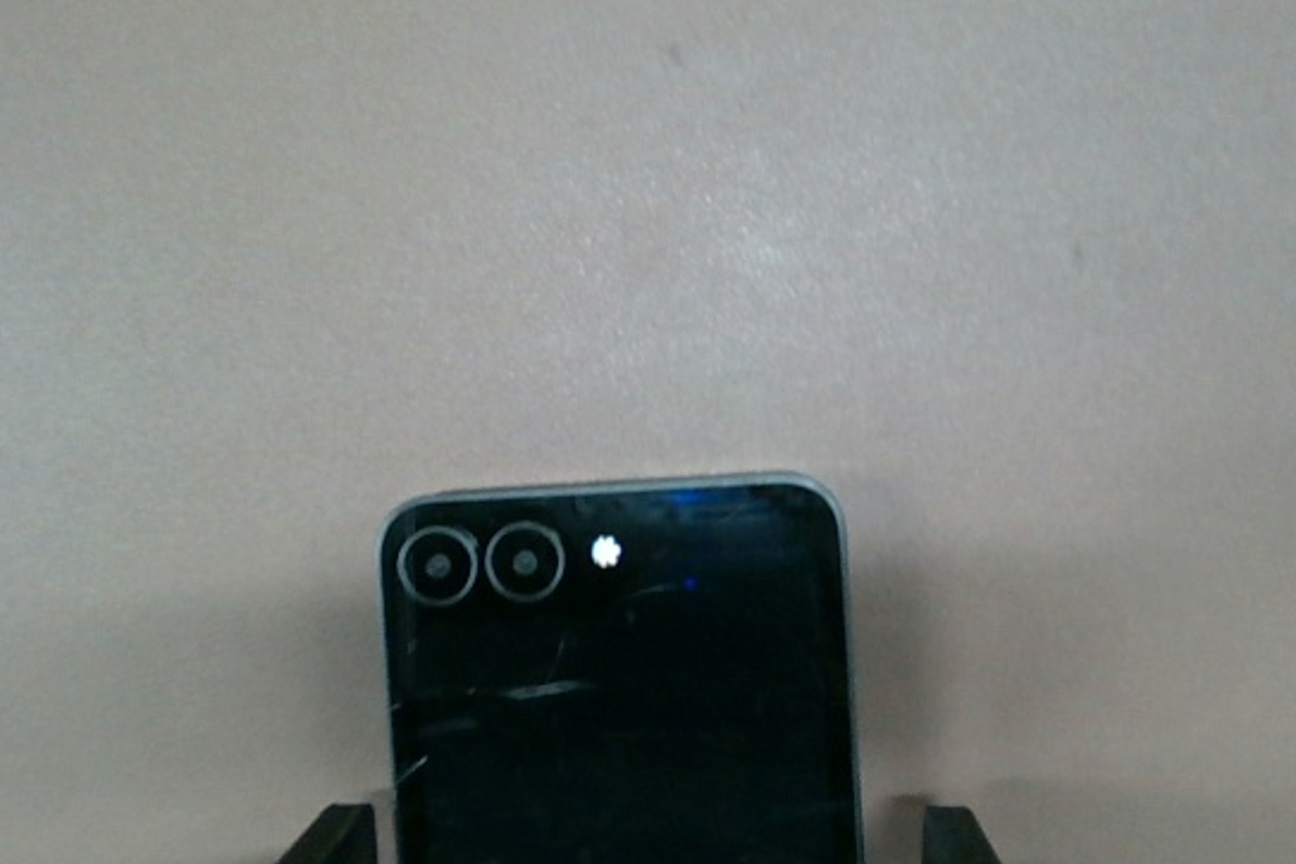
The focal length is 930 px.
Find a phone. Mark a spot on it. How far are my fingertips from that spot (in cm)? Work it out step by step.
Where the fingertips would meet: pixel (651, 827), depth ≈ 16.4 cm
Phone: pixel (624, 717), depth ≈ 13.9 cm
Forward = object depth - fingertip depth = 13.9 - 16.4 = -2.5 cm
Right of the fingertips ≈ -0.2 cm
Down from the fingertips ≈ -2.6 cm
Straight-line distance = √(forward² + right² + down²) = √((-2.5)² + (-0.2)² + (-2.6)²) = 3.6 cm
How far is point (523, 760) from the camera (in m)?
0.140
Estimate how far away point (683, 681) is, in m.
0.139
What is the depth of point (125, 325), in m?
0.151
